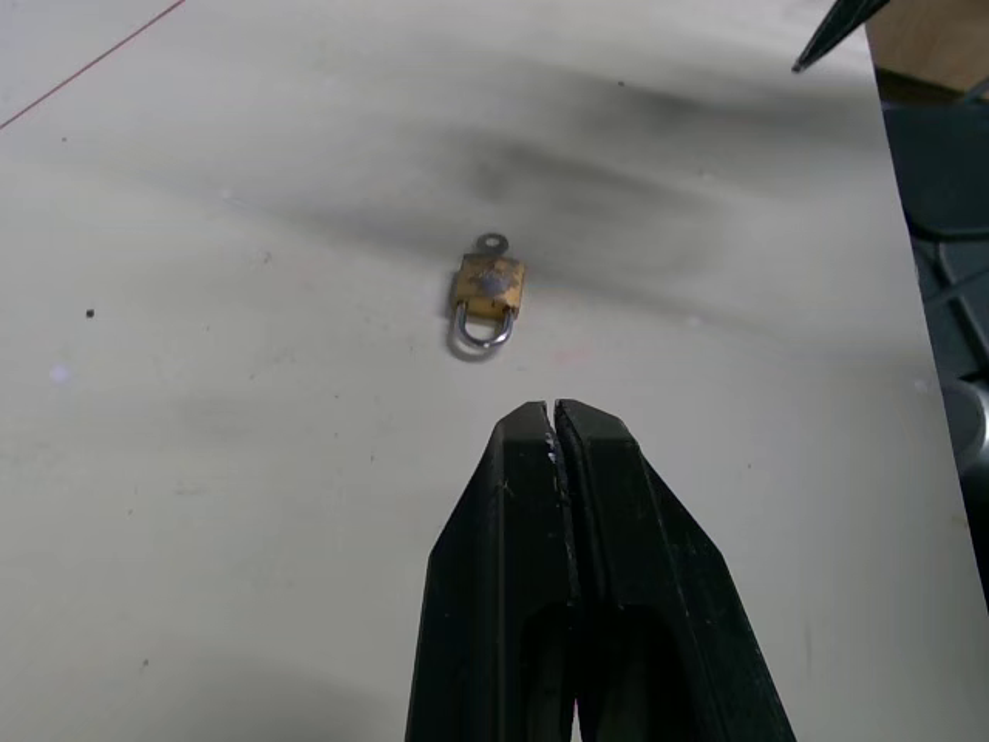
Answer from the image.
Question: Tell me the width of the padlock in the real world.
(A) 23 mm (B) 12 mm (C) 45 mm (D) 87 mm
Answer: A

